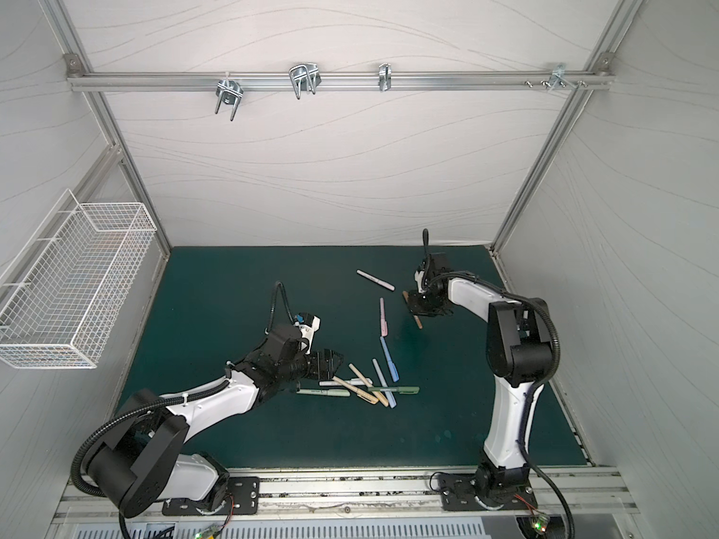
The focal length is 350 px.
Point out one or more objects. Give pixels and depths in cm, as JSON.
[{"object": "pale pink white pen", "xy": [374, 279], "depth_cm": 115.3}, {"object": "aluminium base rail", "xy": [390, 493], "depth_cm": 77.0}, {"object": "white wire basket", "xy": [63, 297], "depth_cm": 70.3}, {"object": "white slotted cable duct", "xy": [261, 531], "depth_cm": 71.7}]
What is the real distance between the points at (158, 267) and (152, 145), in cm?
43.1
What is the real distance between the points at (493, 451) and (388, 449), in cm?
23.9
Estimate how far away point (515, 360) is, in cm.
56.8
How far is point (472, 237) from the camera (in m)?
1.254
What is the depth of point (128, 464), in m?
0.435
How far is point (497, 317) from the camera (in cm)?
58.0
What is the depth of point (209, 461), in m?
0.662
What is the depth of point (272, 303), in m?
0.682
